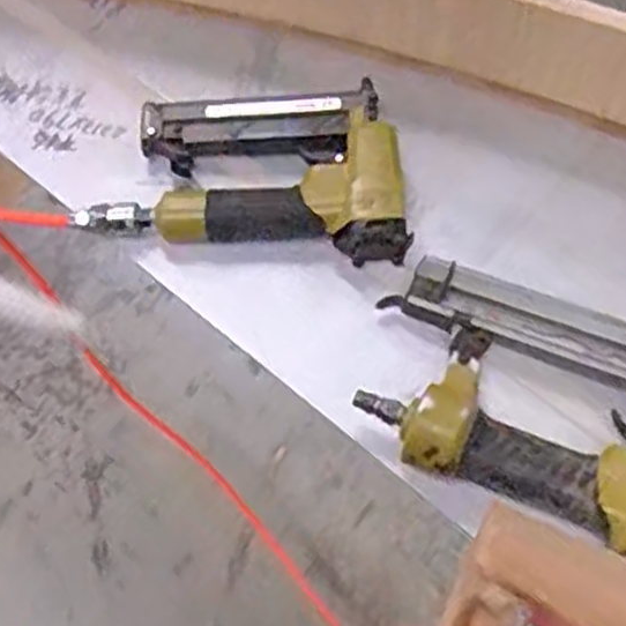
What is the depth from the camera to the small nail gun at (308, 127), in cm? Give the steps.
Edge pixels: (70, 215), (403, 174)
Physical span across the line of sight ≈ 24.5 cm
Apparent span = √((403 - 70)² + (215 - 174)²) = 336 px
Focal length ≈ 900 px
Distance from the camera = focal length · physical span / apparent span = 900 · 24.5 / 336 = 65.6 cm
